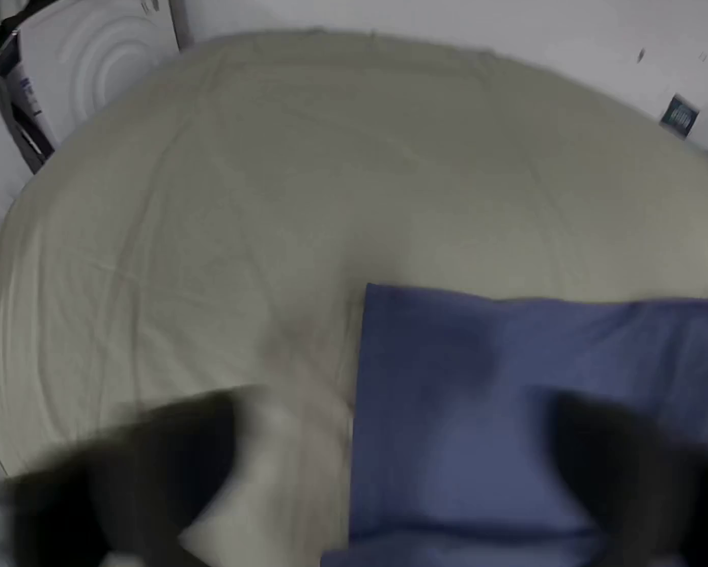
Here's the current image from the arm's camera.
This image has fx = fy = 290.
Measured from the camera, the spot at pixel (640, 159) is 29.0 cm away.
Measured from the camera, the spot at pixel (145, 303) is 19.2 cm away.
The camera sees the spot at pixel (632, 350) at a depth of 15.3 cm.
